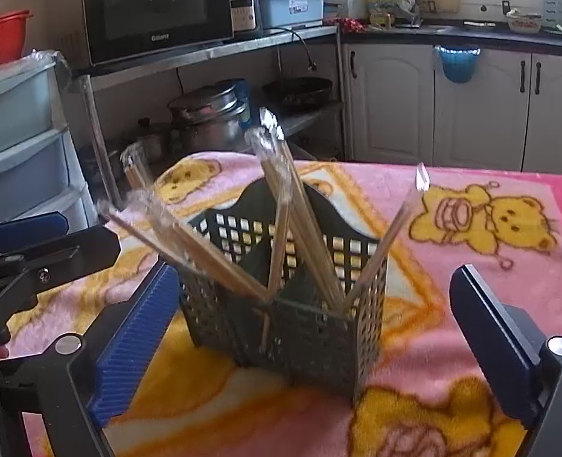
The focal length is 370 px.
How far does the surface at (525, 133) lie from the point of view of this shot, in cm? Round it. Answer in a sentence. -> Seen from the camera, the surface at (525, 133) lies at a depth of 121 cm.
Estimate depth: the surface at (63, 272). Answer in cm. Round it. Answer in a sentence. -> From the viewpoint of this photo, the surface at (63, 272) is 13 cm away.
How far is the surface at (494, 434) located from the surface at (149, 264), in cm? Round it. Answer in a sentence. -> The surface at (494, 434) and the surface at (149, 264) sit about 44 cm from each other.
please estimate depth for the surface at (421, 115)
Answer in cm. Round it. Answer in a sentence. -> The surface at (421, 115) has a depth from the camera of 146 cm.
